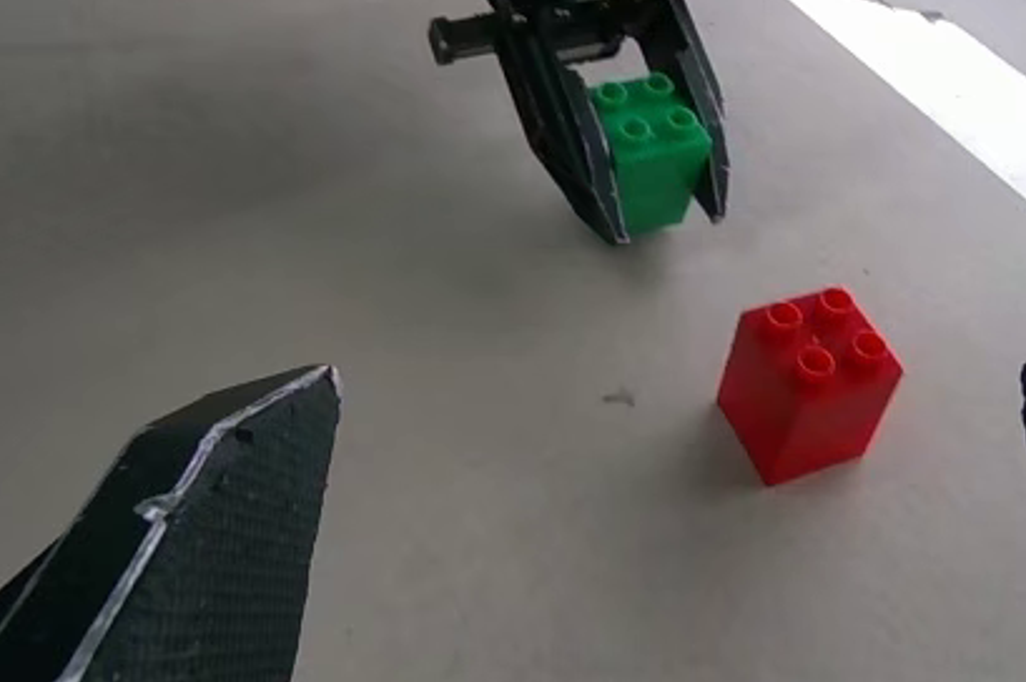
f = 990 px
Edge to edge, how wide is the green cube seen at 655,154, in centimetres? About 2.9 centimeters, judging by the image.
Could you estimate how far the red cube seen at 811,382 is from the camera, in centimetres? Around 21.7 centimeters.
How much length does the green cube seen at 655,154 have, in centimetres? I'd put the green cube seen at 655,154 at 4.4 centimeters.
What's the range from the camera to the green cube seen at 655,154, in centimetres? Approximately 26.8 centimeters.
